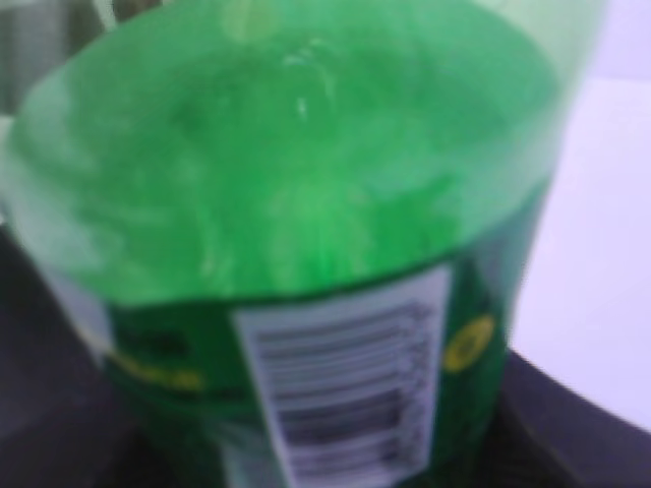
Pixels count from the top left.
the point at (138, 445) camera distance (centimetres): 6.4
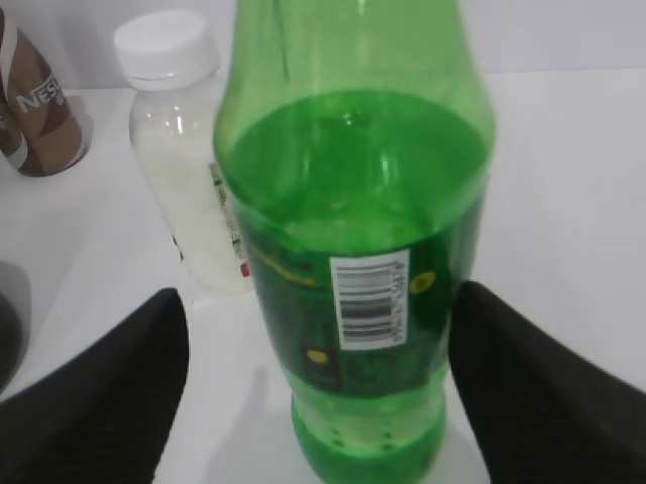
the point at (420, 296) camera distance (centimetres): 10.6
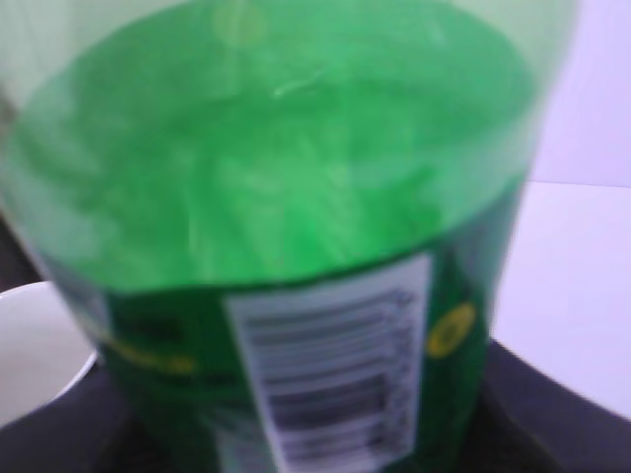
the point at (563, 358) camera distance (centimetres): 23.7
